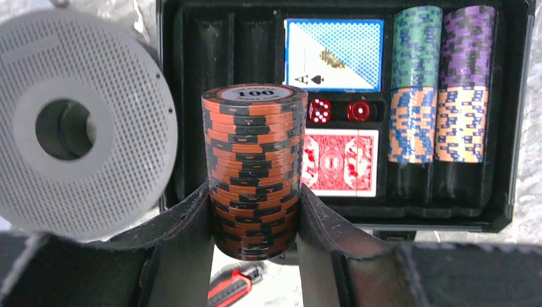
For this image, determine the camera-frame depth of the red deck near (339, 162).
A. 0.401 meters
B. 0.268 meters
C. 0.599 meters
B
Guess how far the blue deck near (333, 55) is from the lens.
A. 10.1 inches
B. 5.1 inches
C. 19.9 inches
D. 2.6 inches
A
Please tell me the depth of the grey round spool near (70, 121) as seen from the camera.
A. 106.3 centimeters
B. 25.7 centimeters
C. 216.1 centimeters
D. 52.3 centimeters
B
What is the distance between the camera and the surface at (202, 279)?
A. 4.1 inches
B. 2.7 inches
A
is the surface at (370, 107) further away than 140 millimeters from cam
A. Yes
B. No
A
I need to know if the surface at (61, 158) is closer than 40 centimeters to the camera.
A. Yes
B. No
A
